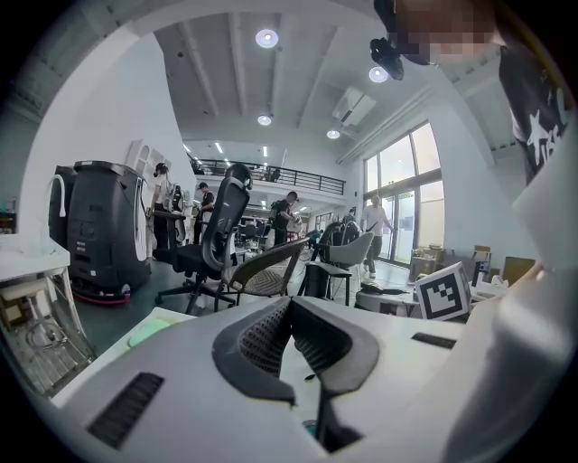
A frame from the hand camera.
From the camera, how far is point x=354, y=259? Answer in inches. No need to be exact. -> Roughly 38 inches.
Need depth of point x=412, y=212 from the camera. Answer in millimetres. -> Roughly 3161 millimetres.
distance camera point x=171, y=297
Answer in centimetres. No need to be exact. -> Estimated at 95 centimetres.
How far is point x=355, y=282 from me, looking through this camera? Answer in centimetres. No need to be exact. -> 200 centimetres from the camera.
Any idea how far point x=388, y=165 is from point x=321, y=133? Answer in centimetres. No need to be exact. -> 324 centimetres or so.
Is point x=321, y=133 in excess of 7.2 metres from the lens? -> no
